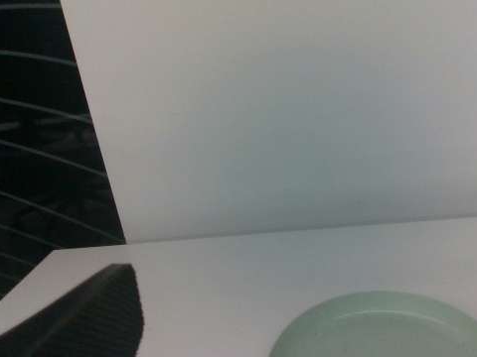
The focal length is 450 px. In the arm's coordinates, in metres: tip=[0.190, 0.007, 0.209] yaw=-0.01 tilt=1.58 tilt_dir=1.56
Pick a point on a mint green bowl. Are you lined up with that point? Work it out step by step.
Mint green bowl: at (386, 323)
Where the gripper would land if lowered vertically: below the picture
Gap right in the picture ≈ 0.060 m
Gap up in the picture ≈ 0.229 m
Picture right, in the arm's axes = (cos(yaw), sin(yaw)) = (cos(-0.01), sin(-0.01)) = (1.000, -0.010)
Picture up, in the arm's axes = (-sin(yaw), cos(yaw)) = (0.010, 1.000)
Move = gap right * picture right + gap up * picture up = 0.060 * (1.000, -0.010) + 0.229 * (0.010, 1.000) = (0.062, 0.228) m
Target = tip + move = (0.190, 0.007) + (0.062, 0.228) = (0.252, 0.235) m
Distance to move = sqrt(0.062^2 + 0.228^2) = 0.236 m
Lined up (within 0.02 m)? 0.236 >= 0.02, so no
